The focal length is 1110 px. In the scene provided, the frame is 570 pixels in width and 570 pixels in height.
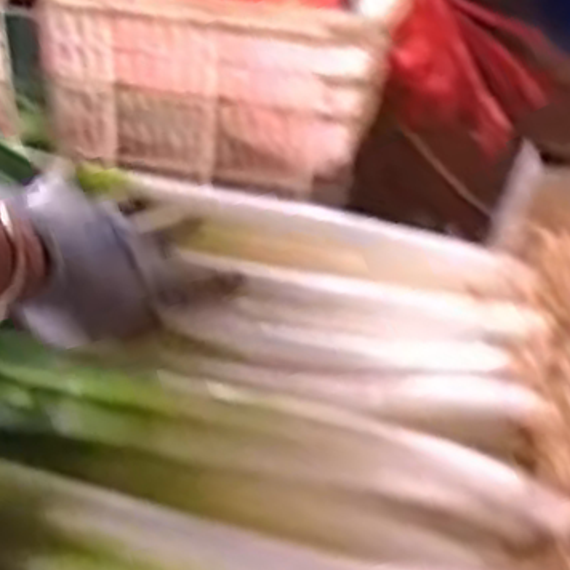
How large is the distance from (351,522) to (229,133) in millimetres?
378

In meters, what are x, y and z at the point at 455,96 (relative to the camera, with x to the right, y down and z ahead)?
(0.169, -0.190, 1.134)

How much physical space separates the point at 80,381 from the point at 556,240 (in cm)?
29.6

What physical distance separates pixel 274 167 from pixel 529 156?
0.30m

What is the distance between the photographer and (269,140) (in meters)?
0.90

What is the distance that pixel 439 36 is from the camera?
3.628 ft

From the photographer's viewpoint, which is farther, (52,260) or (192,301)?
(192,301)

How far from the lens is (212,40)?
0.82 m

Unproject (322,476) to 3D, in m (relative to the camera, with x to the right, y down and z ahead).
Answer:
(0.019, 0.102, 0.619)

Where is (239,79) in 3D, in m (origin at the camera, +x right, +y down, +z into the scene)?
(-0.035, -0.158, 0.848)

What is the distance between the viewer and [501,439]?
654mm

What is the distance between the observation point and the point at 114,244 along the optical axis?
586mm

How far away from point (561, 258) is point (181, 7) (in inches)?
12.68

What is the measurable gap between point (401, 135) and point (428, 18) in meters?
0.13

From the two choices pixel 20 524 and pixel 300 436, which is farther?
pixel 300 436

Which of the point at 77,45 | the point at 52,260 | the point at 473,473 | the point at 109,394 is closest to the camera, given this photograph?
the point at 52,260

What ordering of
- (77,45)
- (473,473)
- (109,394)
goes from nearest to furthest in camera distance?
(109,394) < (473,473) < (77,45)

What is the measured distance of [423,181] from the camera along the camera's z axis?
1.19m

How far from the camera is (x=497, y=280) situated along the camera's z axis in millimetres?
691

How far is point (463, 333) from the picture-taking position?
67.1 centimetres

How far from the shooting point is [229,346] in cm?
62.3

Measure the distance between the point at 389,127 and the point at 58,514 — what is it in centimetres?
71.6
